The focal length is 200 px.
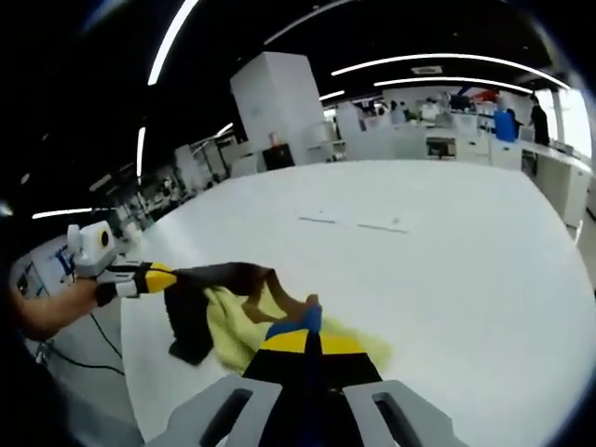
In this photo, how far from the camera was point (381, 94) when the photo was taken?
414.6 centimetres

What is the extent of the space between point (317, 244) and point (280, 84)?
10.730ft

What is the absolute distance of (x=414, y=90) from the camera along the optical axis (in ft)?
11.763

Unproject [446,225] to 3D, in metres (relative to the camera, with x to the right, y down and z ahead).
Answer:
(0.270, -0.026, 0.318)

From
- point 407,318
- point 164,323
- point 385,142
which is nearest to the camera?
point 407,318

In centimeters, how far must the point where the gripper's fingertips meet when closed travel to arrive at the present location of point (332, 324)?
10.0

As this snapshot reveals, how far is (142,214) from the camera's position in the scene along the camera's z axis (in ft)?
12.760

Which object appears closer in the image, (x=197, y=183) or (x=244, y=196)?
(x=244, y=196)

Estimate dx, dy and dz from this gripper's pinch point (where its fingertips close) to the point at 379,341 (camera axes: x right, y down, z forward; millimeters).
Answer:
(67, 57, 60)

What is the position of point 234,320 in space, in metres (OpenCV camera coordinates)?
(-0.085, 0.094, 0.205)

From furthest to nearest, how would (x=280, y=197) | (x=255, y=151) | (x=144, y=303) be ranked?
(x=255, y=151) > (x=280, y=197) > (x=144, y=303)

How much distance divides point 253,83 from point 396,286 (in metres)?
3.710

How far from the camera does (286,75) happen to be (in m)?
2.466

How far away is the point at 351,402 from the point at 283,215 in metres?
0.543

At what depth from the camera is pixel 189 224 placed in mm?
833

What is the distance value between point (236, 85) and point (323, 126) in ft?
6.727

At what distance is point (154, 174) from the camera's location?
3.950m

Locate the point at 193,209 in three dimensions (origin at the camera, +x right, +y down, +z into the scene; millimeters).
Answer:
(-755, -199, 1139)

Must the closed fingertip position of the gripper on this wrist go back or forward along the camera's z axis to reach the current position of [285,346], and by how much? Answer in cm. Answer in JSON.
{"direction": "back", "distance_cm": 4.2}

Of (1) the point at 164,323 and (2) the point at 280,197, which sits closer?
(1) the point at 164,323

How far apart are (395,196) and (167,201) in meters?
5.683

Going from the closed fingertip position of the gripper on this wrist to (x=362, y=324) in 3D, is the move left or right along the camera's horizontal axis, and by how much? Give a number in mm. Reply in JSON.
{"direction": "right", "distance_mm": 54}

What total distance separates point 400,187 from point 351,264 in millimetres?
347

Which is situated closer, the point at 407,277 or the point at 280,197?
the point at 407,277

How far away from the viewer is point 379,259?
305 millimetres

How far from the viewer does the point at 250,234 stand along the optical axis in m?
0.525

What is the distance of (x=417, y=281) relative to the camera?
0.242 m
